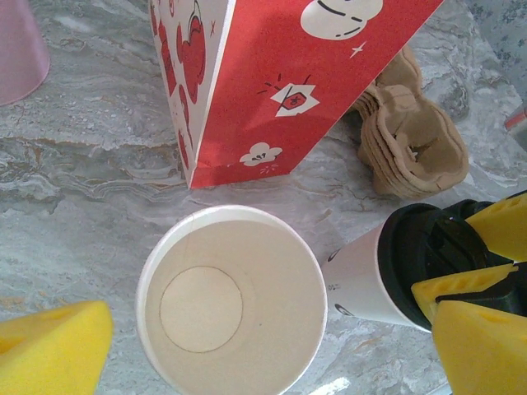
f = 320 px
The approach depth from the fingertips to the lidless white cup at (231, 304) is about 11.6 cm.
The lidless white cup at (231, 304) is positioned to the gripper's left.
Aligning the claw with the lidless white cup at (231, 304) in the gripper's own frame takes 3.0 cm left and 10.7 cm down.
